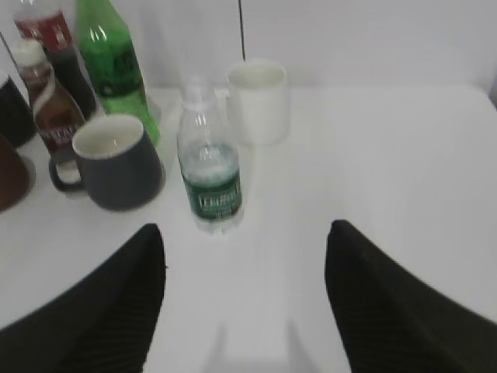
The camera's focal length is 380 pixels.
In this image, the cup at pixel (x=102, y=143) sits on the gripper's left.
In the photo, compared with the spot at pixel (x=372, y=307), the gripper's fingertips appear higher.
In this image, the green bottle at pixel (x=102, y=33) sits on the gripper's left.
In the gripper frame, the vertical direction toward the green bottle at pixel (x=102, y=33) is up.
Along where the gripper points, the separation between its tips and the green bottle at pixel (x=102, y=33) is 34.8 centimeters.
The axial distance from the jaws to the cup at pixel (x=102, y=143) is 32.7 centimeters.
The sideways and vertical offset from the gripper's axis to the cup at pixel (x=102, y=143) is 16.2 centimeters to the left and 8.1 centimeters down.
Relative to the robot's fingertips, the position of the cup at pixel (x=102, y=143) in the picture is higher.
